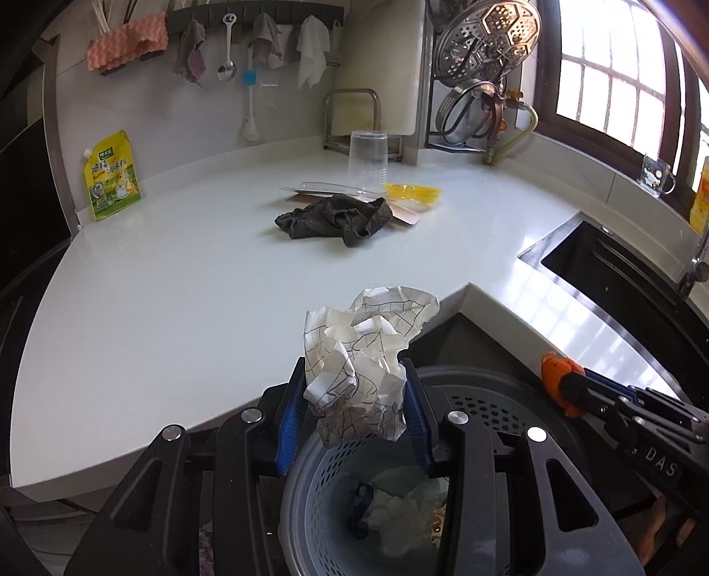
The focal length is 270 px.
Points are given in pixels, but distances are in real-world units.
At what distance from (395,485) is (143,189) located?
0.763m

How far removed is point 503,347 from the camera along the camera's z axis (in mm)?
234

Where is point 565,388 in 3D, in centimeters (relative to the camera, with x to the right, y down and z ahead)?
(13.3, 5.8, 12.6)

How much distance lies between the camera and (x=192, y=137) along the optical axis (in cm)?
45.6

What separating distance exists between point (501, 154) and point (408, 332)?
78.9 centimetres

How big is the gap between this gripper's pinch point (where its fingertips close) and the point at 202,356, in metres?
0.110

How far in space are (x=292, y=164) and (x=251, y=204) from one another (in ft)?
0.774

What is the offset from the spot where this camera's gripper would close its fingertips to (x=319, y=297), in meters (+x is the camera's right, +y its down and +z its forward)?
(-0.028, -0.034, 0.081)

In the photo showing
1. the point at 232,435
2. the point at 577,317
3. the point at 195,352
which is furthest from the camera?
the point at 577,317

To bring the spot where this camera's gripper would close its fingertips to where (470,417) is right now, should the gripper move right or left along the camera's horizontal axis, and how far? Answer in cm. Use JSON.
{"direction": "right", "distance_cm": 3.7}

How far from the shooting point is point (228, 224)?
311 millimetres

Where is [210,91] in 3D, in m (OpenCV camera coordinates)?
(-0.323, -0.461, 0.412)

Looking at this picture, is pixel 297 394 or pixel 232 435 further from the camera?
pixel 297 394

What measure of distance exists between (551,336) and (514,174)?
0.647m

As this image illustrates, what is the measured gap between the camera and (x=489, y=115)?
45.4cm

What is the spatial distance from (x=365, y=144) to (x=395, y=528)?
54.9cm

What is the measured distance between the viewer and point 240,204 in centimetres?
36.2

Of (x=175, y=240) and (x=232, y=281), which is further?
(x=175, y=240)

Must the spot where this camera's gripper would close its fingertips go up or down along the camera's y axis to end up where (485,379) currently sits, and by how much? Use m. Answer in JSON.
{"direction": "down", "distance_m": 0.043}

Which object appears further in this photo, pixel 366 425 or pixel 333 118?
pixel 333 118

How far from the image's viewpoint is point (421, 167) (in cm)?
54.1

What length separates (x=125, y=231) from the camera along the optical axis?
12.64 inches

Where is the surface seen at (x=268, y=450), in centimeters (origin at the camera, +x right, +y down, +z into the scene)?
(-2.5, 4.4, 6.7)

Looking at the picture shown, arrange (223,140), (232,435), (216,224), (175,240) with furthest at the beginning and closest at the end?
(223,140) > (216,224) > (175,240) > (232,435)

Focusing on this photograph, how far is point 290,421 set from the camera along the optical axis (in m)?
0.083

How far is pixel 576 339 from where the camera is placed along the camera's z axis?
7.03 inches

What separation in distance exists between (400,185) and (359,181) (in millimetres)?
67
